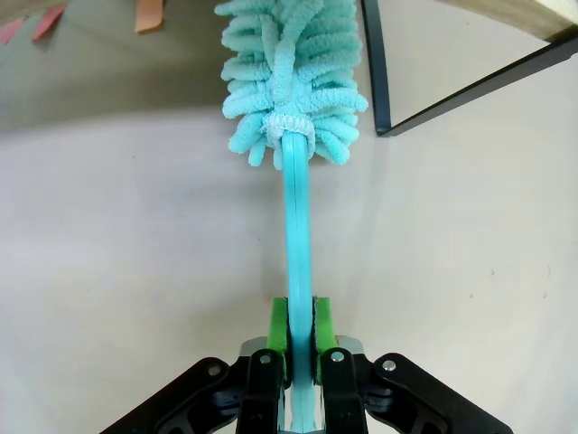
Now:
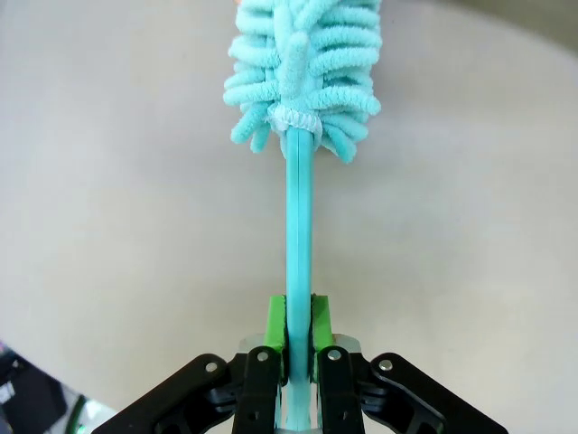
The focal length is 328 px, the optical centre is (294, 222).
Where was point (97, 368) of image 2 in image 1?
out of view
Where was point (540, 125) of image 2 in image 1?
[66, 223]
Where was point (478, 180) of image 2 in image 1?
[25, 293]
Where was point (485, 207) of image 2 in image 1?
[37, 316]
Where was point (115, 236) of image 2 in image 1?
out of view
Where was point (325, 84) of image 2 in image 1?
moved
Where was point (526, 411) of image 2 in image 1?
out of view
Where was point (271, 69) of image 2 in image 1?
moved
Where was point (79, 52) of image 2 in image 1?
out of view
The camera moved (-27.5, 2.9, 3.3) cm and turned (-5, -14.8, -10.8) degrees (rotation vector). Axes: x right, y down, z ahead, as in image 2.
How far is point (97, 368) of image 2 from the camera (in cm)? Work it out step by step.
Match in image 1: out of view, so can't triangulate
Depth by eye ≈ 26.6 cm
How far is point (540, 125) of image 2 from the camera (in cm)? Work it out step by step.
Match in image 1: (66, 223)
Lens distortion: too large to triangulate
Depth by eye ≈ 18.1 cm
